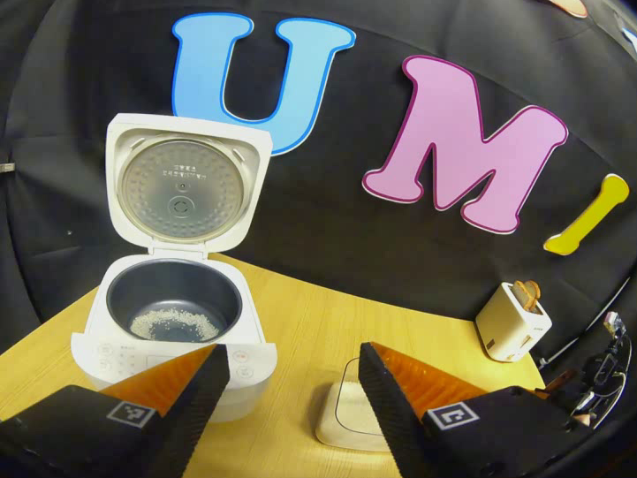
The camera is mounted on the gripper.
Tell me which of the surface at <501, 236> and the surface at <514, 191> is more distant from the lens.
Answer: The surface at <501, 236>.
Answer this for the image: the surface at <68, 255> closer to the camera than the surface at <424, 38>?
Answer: No.
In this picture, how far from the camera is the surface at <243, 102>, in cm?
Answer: 42.6 centimeters.
